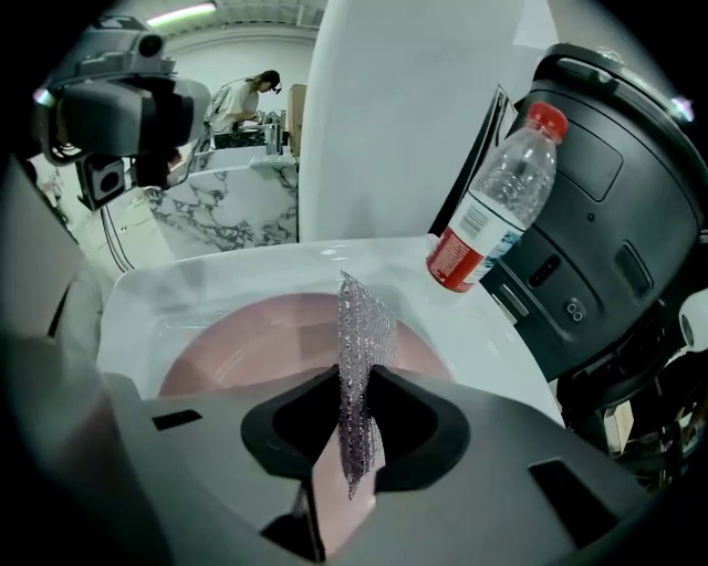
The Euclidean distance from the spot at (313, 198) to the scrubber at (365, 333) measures 20 cm.
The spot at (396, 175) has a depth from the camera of 21 cm.
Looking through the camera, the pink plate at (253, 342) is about 13 cm away.
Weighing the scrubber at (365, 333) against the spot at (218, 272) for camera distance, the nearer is the scrubber at (365, 333).
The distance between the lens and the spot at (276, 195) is 42 cm.
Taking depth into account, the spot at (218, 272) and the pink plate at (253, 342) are 9 cm apart.
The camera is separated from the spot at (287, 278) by 18 cm.
